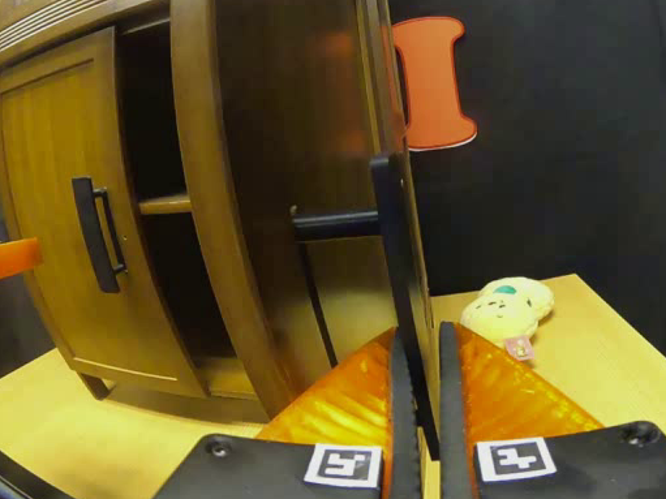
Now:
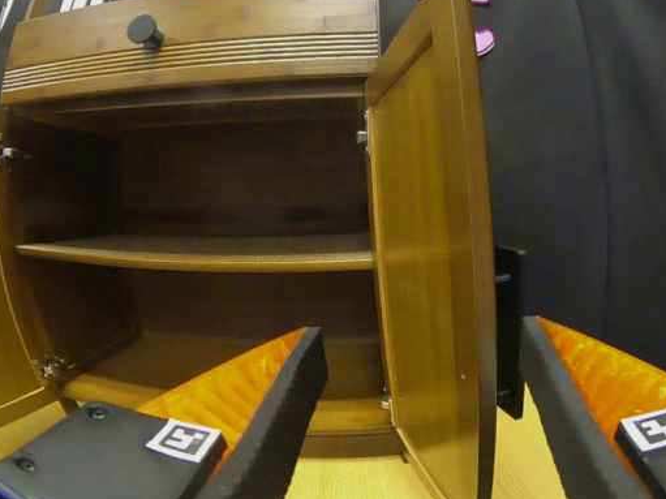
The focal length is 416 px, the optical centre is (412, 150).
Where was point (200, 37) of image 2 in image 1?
out of view
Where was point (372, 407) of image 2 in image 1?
hidden
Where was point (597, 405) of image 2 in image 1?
on the gripper
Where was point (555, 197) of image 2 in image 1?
[616, 112]
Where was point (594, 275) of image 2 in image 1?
[664, 201]
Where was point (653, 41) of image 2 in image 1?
out of view
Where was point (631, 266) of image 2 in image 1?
out of view
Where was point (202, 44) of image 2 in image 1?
out of view
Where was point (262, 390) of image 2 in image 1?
on the gripper
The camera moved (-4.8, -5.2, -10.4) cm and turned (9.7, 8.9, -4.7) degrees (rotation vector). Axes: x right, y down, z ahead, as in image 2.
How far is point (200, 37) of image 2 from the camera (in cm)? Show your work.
In image 1: out of view, so can't triangulate
Depth by eye ≈ 44.1 cm
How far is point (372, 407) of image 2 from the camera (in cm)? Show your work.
In image 1: hidden, so can't triangulate
Depth by eye ≈ 54.7 cm
